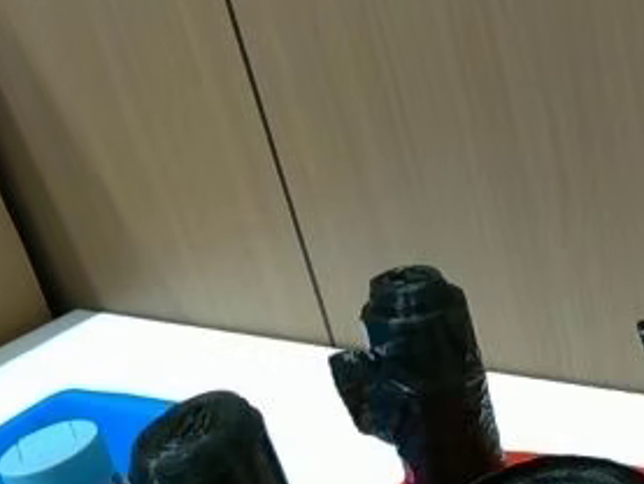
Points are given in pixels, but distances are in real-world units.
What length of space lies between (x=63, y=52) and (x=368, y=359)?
559 millimetres

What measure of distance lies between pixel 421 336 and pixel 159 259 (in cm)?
54.9

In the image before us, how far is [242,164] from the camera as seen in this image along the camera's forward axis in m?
0.689

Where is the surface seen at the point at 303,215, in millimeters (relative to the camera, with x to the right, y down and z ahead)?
(-12, -19, 663)

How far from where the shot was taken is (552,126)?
0.484 m

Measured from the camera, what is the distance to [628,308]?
49.5 cm

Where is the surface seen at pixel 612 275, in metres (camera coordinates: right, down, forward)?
(0.161, 0.018, 0.494)

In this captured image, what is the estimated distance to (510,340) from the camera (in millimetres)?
569

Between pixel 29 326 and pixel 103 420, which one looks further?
pixel 29 326

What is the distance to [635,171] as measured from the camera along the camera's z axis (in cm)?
45.8

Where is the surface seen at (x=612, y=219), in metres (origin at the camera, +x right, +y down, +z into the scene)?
(0.156, -0.012, 0.479)

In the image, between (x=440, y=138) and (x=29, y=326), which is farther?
(x=29, y=326)

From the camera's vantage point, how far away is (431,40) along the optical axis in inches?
20.47

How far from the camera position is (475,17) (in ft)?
1.615

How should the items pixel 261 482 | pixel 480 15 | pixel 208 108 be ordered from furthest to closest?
pixel 208 108, pixel 480 15, pixel 261 482

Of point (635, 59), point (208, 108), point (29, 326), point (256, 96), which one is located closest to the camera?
point (635, 59)

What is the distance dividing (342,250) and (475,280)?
0.114 metres

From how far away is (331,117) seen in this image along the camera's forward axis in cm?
60.1

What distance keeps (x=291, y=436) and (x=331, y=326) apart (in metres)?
0.124

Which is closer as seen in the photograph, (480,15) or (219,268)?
(480,15)

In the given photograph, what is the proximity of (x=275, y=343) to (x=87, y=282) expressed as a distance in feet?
0.935

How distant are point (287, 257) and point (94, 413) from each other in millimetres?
203

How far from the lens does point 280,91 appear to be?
62.7 centimetres
